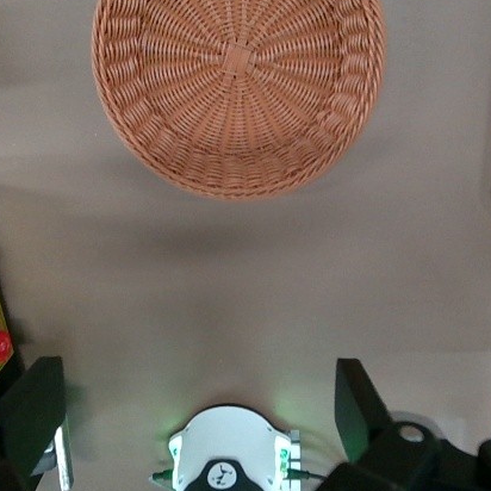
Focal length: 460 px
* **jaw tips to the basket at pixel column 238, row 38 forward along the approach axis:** 362 millimeters
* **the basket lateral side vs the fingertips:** Right
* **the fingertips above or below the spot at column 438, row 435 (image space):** Above
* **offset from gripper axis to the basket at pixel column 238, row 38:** Right: 15 millimeters / up: 185 millimeters
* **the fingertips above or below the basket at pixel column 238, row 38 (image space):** Below
